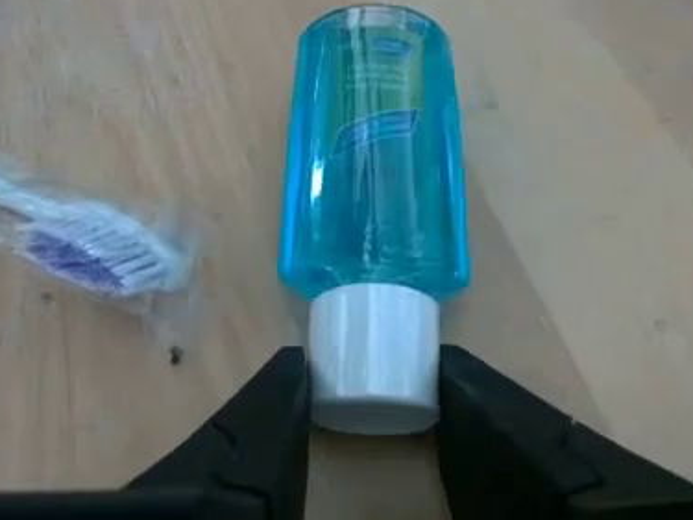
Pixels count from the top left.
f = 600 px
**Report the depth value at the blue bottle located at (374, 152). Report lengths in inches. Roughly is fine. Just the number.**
4

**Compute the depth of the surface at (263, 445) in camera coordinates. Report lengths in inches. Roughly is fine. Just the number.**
3

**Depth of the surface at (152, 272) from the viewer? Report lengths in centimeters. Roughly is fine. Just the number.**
11

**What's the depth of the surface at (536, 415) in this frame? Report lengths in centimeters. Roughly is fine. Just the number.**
8

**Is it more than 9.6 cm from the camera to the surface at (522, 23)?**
Yep

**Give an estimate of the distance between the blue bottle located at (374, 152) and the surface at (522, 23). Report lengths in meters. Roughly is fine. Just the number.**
0.08

